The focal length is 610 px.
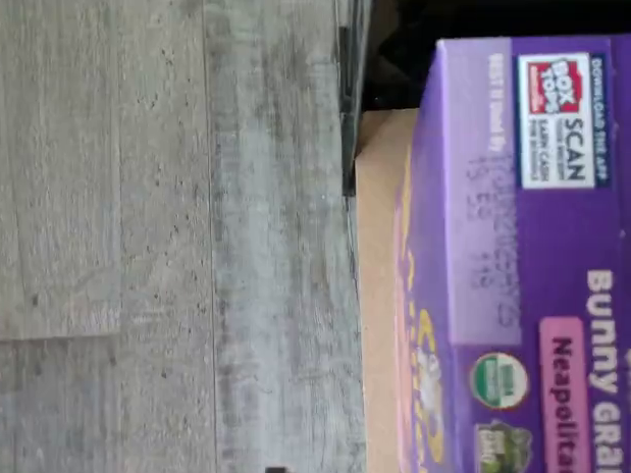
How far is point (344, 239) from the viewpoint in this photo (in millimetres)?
389

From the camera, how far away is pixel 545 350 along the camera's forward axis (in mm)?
117

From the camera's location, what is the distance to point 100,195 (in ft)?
1.296

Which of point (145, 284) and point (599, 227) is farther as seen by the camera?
point (145, 284)

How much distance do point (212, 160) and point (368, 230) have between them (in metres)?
0.131

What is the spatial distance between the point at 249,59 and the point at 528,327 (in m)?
0.326

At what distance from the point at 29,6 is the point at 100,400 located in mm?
259

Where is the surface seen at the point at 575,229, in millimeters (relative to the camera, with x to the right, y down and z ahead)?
(50, -1, 118)

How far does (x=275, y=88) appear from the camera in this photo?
402 millimetres

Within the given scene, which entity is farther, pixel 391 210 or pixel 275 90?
pixel 275 90

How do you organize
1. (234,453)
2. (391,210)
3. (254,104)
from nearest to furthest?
(391,210), (234,453), (254,104)

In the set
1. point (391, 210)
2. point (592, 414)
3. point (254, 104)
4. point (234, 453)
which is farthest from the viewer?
point (254, 104)

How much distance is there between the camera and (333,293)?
0.385 metres

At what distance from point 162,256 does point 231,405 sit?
102 mm

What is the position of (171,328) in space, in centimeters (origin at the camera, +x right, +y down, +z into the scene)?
(-9.0, 5.7, 38.4)

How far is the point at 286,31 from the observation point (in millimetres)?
406

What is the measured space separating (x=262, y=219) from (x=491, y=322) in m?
0.280

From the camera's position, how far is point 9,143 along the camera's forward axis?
15.75 inches

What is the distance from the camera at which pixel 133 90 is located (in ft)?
1.322

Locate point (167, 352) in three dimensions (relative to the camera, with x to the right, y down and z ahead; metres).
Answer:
(-0.092, 0.072, 0.382)

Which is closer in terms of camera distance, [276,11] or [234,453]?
[234,453]

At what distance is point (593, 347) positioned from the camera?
0.378 feet

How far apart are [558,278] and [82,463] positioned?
0.343 meters
